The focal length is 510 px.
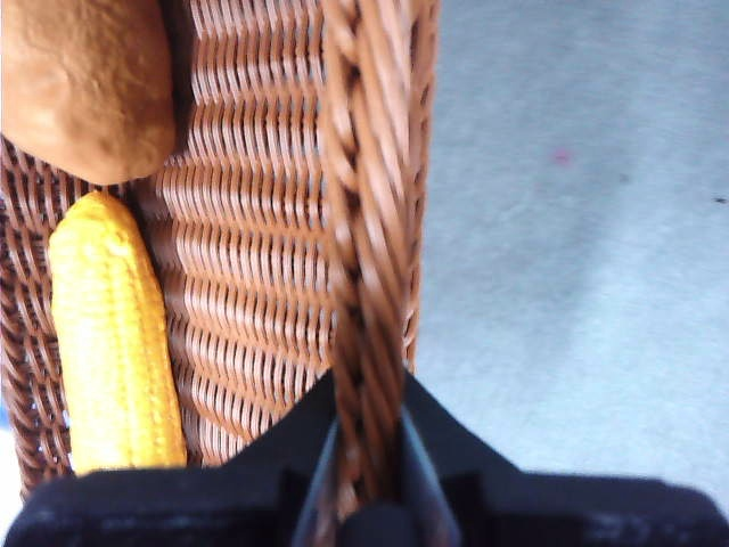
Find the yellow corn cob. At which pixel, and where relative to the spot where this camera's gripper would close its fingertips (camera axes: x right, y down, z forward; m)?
(113, 329), offset (-0.096, -0.004, 0.057)

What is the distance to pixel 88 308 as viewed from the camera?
18.8 cm

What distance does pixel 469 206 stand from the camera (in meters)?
0.313

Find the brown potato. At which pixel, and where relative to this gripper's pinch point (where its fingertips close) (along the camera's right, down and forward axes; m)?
(85, 79), offset (-0.089, -0.086, 0.026)

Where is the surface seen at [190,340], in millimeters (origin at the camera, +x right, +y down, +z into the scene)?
(-73, 27, 205)

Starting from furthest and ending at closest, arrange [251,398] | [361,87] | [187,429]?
[187,429] > [251,398] > [361,87]

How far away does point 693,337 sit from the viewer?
0.305 m

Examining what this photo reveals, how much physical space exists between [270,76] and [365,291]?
0.327ft

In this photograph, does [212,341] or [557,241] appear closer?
[212,341]

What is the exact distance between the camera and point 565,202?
0.306 m

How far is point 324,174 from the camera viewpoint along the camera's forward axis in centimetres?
15.9

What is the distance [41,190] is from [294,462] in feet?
0.620

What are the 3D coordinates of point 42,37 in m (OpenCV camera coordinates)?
(-0.100, -0.071, 0.155)

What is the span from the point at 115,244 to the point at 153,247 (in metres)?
0.019

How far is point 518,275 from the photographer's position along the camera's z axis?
1.031ft

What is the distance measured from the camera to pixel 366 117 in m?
0.090

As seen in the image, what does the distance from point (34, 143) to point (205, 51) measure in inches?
2.46

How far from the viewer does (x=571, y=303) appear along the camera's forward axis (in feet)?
1.024
